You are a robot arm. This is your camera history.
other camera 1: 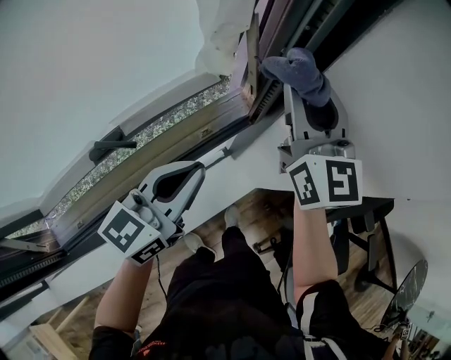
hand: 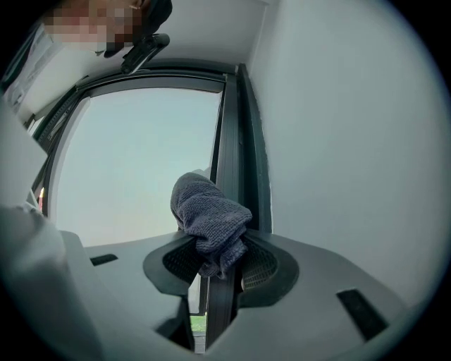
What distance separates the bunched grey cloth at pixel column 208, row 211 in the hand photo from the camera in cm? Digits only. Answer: 8.2
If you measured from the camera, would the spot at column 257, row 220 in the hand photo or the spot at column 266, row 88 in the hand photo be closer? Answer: spot at column 257, row 220 in the hand photo
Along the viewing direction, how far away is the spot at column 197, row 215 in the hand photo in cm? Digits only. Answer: 8.3
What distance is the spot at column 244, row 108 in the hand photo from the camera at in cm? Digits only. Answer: 19.4
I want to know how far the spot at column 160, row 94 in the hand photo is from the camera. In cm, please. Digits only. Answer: 32.9
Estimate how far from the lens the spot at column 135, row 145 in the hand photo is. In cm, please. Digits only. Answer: 27.4
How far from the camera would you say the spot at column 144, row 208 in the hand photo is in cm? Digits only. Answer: 24.8
